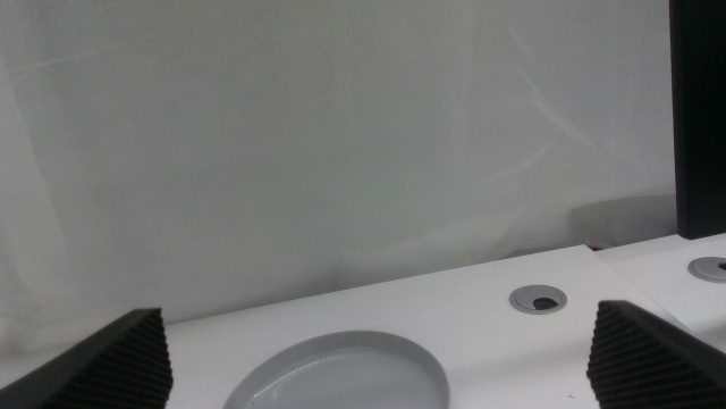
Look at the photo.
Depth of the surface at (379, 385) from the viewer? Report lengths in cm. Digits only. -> 44.7
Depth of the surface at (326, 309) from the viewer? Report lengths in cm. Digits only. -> 58.8
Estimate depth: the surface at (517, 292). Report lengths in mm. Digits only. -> 559
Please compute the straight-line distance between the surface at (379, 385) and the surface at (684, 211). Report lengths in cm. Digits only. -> 29.4
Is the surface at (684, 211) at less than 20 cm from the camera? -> no
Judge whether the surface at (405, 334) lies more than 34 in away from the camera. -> no
